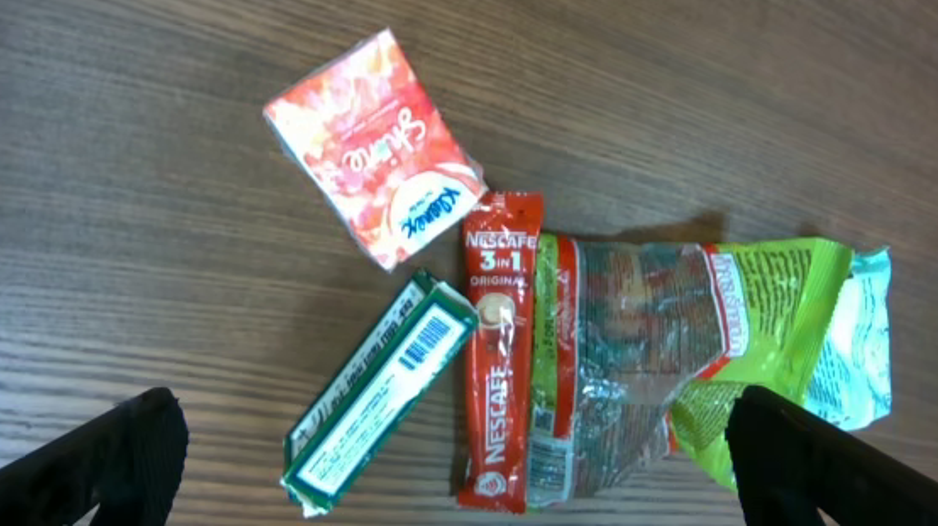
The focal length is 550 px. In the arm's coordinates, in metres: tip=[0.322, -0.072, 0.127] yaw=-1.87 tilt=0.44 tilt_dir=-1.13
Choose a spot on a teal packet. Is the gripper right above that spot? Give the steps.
Teal packet: at (427, 323)
Spot straight below the gripper: (346, 250)
Offset right in the picture ≈ 0.026 m
Offset up in the picture ≈ -0.024 m
Picture right, in the arm's axes = (cos(yaw), sin(yaw)) = (cos(-1.87), sin(-1.87)) = (-0.295, -0.956)
Picture up, in the arm's axes = (-sin(yaw), cos(yaw)) = (0.956, -0.295)
Move = offset right · picture right + offset up · picture up = 0.026 · (-0.295, -0.956) + (-0.024) · (0.956, -0.295) = (-0.031, -0.018) m
Goal = tip + move = (0.322, -0.072) + (-0.031, -0.018) = (0.291, -0.090) m
Length of the move = √((-0.031)² + (-0.018)²) = 0.036 m
Lined up (within 0.02 m)? 0.036 ≥ 0.02, so no
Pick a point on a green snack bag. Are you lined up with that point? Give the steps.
Green snack bag: at (776, 279)
Spot straight below the gripper: (346, 250)
Offset right in the picture ≈ 0.195 m
Offset up in the picture ≈ -0.018 m
Picture right, in the arm's axes = (cos(yaw), sin(yaw)) = (cos(-1.87), sin(-1.87)) = (-0.295, -0.956)
Picture up, in the arm's axes = (-sin(yaw), cos(yaw)) = (0.956, -0.295)
Move = offset right · picture right + offset up · picture up = 0.195 · (-0.295, -0.956) + (-0.018) · (0.956, -0.295) = (-0.075, -0.181) m
Goal = tip + move = (0.322, -0.072) + (-0.075, -0.181) = (0.247, -0.253) m
Length of the move = √((-0.075)² + (-0.181)²) = 0.196 m
Lined up (within 0.02 m)? 0.196 ≥ 0.02, so no
